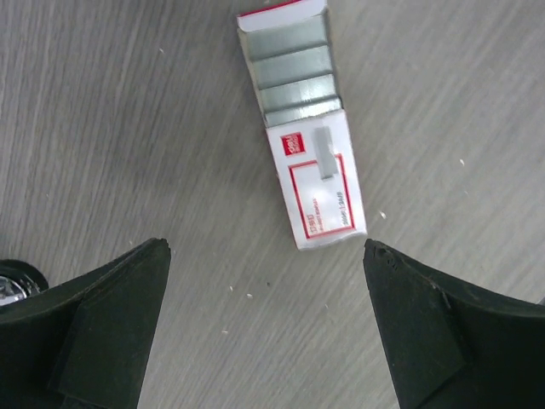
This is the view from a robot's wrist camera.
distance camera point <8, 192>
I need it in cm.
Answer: 18.2 cm from the camera.
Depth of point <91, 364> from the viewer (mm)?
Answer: About 84 mm.
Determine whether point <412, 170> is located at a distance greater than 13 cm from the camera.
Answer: yes
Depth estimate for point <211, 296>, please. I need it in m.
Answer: The depth is 0.210 m.
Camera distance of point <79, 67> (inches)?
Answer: Around 6.2 in.
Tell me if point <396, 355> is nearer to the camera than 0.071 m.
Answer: no
